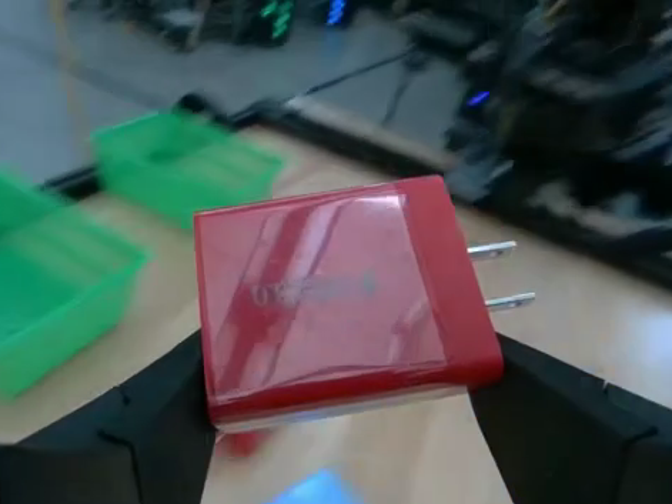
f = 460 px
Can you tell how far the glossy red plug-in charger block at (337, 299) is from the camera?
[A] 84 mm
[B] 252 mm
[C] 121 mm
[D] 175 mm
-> [A]
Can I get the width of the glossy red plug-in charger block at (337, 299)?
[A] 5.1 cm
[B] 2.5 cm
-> [A]
